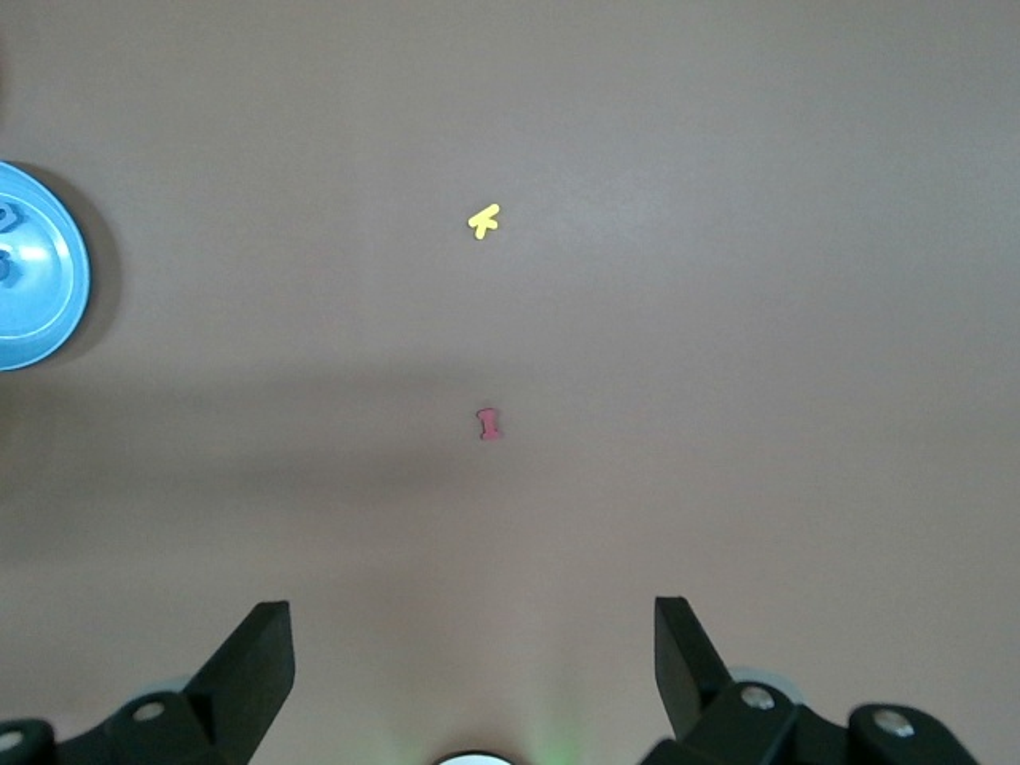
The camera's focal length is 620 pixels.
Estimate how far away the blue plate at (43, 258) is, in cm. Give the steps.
Physical span ≈ 15.8 cm
Edges: (44, 188), (44, 357)
Span in pixels = 357 − 188 = 169 px
Distance = focal length × physical span / span in pixels = 620 × 15.8 / 169 = 58.0 cm
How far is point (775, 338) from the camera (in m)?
0.64
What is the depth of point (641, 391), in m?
0.64
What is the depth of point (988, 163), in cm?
61.3
